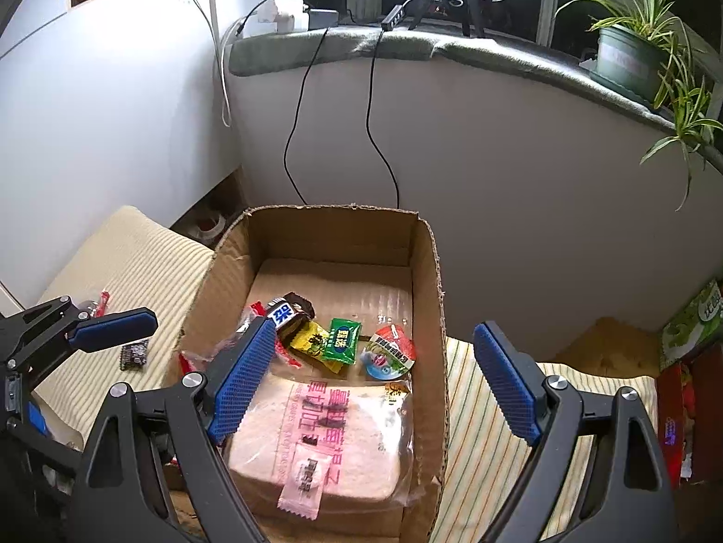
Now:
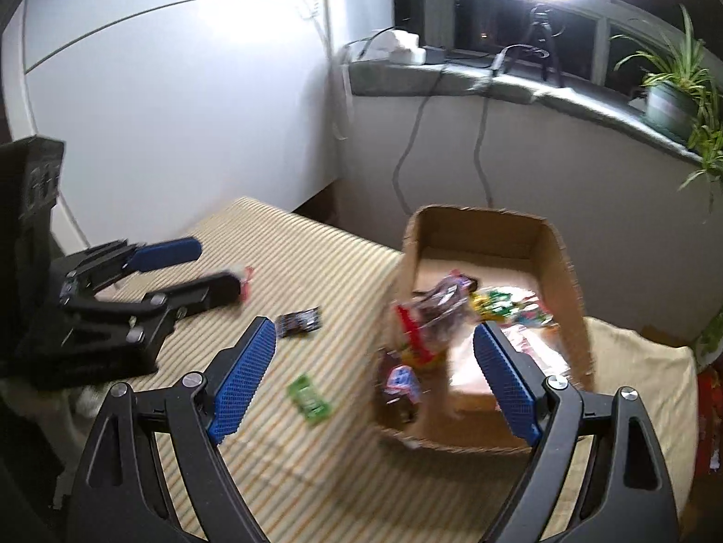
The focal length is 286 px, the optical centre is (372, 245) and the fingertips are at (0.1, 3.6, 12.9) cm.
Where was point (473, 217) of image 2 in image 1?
[319, 217]
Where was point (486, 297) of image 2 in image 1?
[326, 328]
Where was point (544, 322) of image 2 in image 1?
[399, 369]
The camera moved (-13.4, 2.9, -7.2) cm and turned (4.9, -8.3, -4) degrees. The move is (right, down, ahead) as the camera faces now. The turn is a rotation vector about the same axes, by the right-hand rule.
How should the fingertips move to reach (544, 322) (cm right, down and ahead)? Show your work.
Same point in image 1: (399, 369)
Lens distortion: too large to triangulate
Depth ~ 24.4 cm
Right of the camera ~ 17.4 cm
Down from the camera ~ 7.7 cm
From the fingertips = (right, down, depth) - fingertips = (17.4, 7.7, 24.4) - (0.1, 3.6, 12.9) = (17.3, 4.1, 11.5) cm
Between the fingers? no
